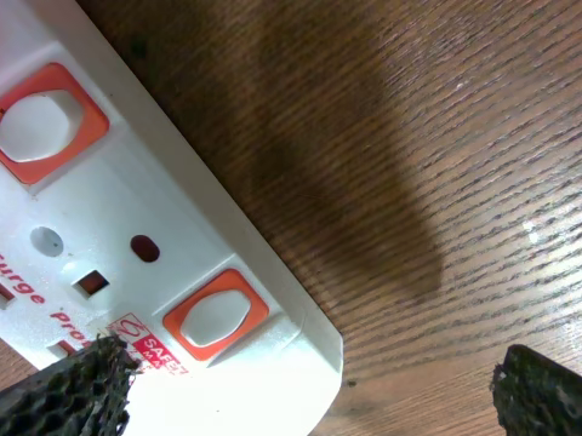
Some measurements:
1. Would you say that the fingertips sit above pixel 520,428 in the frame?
Yes
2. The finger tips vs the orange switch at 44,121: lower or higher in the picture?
Lower
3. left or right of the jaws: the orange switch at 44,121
Left
